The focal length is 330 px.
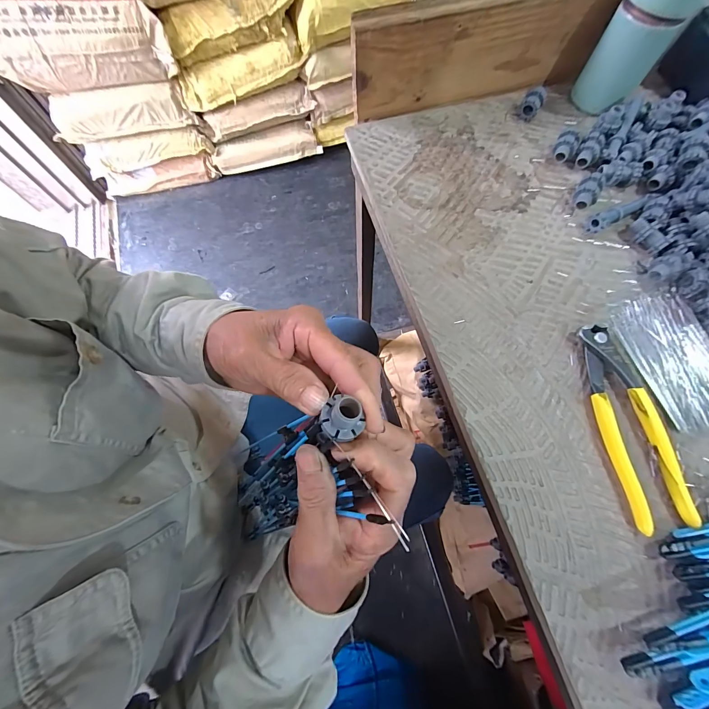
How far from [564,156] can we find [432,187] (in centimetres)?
15.0

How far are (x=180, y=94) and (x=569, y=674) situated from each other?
152.8 cm

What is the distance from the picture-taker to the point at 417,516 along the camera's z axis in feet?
1.510

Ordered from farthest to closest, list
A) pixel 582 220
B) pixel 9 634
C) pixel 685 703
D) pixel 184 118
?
pixel 184 118 → pixel 582 220 → pixel 685 703 → pixel 9 634

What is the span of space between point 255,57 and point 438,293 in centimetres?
120.0

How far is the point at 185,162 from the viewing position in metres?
1.242

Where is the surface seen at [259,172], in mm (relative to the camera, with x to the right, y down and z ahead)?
(-381, -733, 1339)

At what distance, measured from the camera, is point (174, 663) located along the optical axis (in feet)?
1.071

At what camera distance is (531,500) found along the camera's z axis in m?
0.263

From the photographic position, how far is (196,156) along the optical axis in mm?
1234

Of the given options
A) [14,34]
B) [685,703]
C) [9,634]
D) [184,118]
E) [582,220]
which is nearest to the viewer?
[9,634]

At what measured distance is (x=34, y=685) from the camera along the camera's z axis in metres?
0.149

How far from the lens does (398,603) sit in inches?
33.94

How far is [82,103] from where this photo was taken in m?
1.010

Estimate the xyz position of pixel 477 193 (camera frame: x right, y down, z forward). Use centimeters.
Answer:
(13.6, -17.8, 36.9)

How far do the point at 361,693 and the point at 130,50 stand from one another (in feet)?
5.708

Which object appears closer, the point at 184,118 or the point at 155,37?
the point at 155,37

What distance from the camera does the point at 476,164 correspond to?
0.383 metres

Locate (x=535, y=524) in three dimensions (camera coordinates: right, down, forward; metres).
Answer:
(0.139, 0.131, 0.257)

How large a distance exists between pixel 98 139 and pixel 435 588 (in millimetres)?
1678

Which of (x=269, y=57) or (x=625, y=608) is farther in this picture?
(x=269, y=57)

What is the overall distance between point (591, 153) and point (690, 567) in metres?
0.394

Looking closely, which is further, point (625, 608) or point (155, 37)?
point (155, 37)
